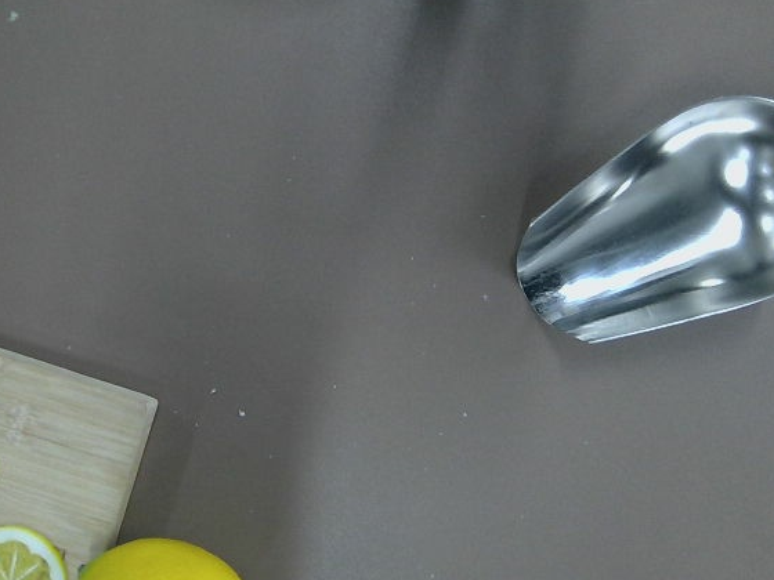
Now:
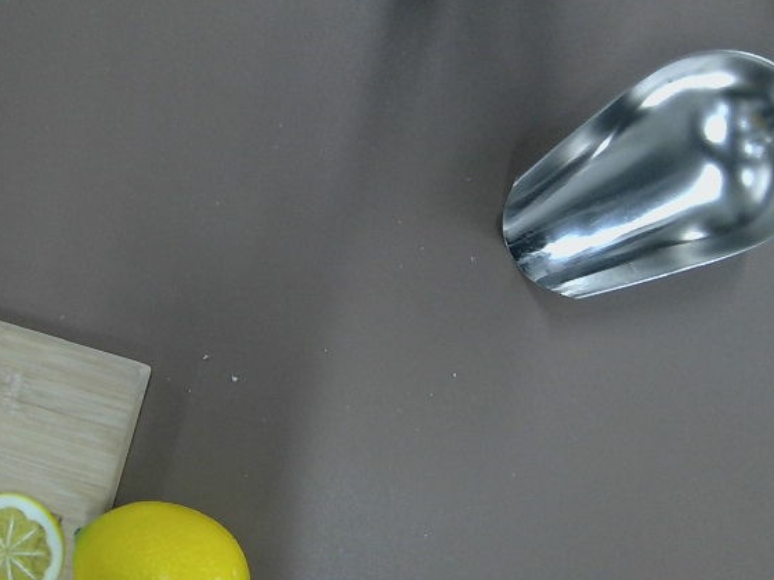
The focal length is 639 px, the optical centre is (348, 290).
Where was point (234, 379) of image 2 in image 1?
[241, 413]
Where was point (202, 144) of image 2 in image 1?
[214, 175]
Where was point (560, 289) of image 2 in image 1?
[575, 332]
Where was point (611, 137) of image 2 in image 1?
[632, 178]
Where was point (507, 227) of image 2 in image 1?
[522, 268]
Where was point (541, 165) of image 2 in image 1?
[560, 204]
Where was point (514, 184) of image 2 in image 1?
[532, 223]
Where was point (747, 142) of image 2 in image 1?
[767, 188]
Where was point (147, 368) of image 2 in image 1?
[154, 401]
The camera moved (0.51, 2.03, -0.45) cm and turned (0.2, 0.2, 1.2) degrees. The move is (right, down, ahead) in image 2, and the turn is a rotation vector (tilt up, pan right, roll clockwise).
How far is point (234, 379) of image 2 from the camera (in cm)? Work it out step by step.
In image 1: (241, 413)
Lens distortion: small
Corrected for the turn = (241, 413) rotated by (-0.2, -0.2, -1.2) degrees = (241, 418)
Disparity in y = 418 - 379 = 39 px
Pixels from centre = 418 - 290 = 128 px
Depth = (focal length · move down - pixels from centre · move ahead) / disparity = (639 · 2.03 - 128 · (-0.45)) / 39 = (1297.17 - (-57.6)) / 39 = 1354.77 / 39 = 34.7 cm
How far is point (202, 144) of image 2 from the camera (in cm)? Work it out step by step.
In image 1: (214, 175)
Lens distortion: small
Corrected for the turn = (214, 175) rotated by (-0.2, -0.2, -1.2) degrees = (209, 180)
Disparity in y = 180 - 144 = 36 px
Pixels from centre = 180 - 290 = -110 px
Depth = (focal length · move down - pixels from centre · move ahead) / disparity = (639 · 2.03 - (-110) · (-0.45)) / 36 = (1297.17 - 49.5) / 36 = 1247.67 / 36 = 34.7 cm
